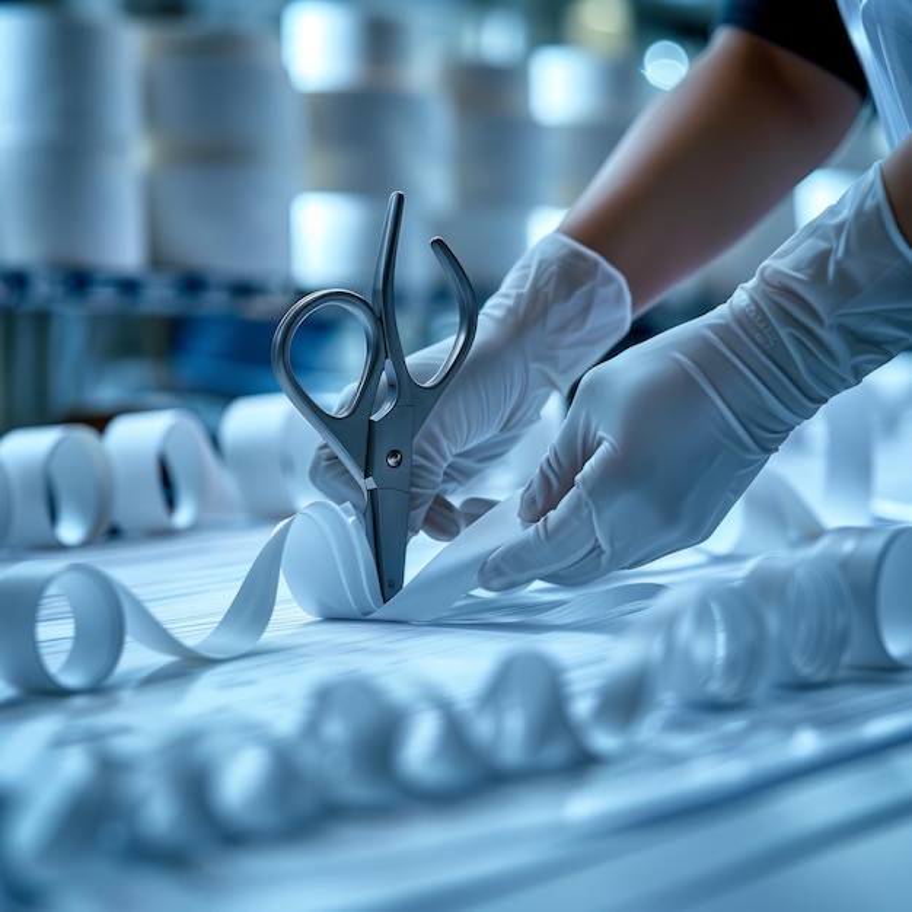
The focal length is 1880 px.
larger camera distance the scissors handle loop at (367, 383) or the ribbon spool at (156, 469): The ribbon spool
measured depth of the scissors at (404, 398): 77.3 cm
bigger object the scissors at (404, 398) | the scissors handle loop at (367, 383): The scissors
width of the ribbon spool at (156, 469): 5.3 cm
